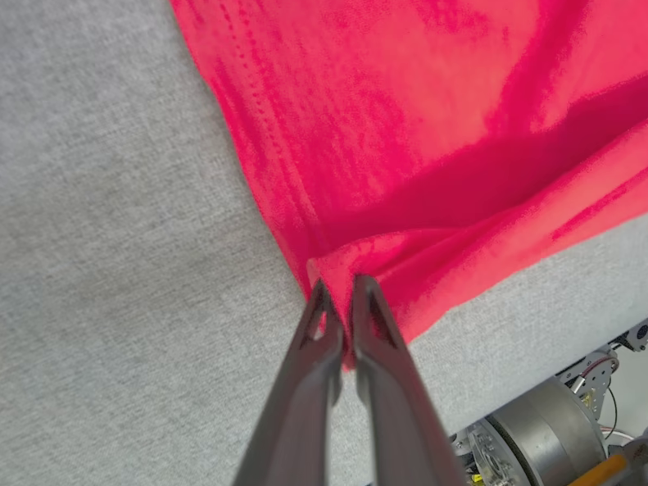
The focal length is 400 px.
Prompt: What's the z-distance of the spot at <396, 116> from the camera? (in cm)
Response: 12.5

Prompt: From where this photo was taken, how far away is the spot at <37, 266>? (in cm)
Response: 11.7

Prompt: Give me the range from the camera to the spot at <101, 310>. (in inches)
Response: 5.0

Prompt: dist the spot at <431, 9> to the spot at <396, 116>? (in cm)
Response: 3.3

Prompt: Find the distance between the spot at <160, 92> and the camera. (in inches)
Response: 4.3

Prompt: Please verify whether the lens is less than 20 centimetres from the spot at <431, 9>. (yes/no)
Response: yes

